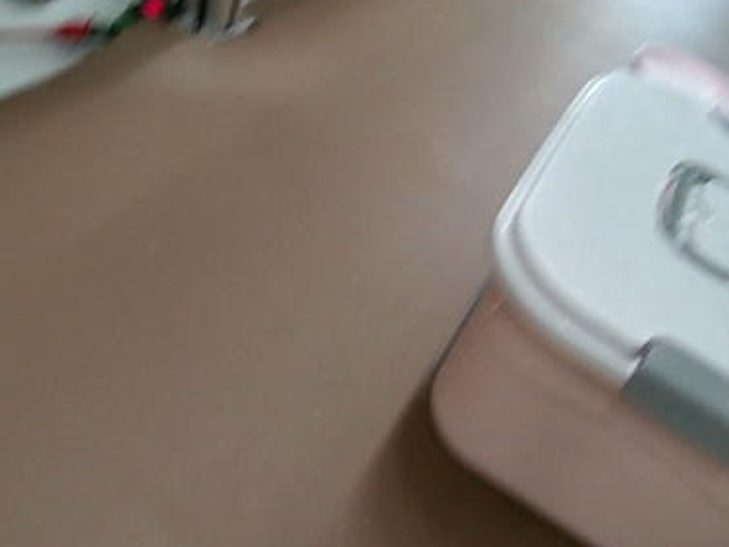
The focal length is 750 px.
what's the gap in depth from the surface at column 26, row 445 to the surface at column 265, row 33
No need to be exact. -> Approx. 409 millimeters
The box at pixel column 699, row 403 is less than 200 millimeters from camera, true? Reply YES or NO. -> NO
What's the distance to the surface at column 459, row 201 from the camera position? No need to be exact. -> Approx. 677 millimeters
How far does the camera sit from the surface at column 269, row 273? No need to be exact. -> Approx. 519 millimeters
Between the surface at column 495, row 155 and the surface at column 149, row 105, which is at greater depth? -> The surface at column 495, row 155
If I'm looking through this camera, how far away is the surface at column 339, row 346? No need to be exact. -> Approx. 492 millimeters
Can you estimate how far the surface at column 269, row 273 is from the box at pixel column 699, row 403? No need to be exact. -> Approx. 291 millimeters
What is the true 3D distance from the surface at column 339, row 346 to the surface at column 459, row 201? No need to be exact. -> Approx. 237 millimeters
